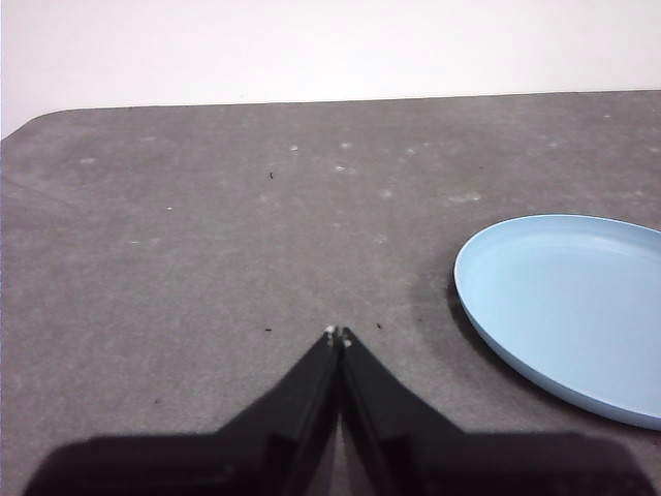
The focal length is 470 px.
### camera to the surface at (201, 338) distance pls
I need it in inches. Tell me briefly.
In this image, the depth of the surface at (201, 338) is roughly 11.8 inches.

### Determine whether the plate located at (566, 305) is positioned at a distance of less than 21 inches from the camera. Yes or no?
yes

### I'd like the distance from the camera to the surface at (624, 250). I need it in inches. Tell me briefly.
The camera sees the surface at (624, 250) at a depth of 14.4 inches.

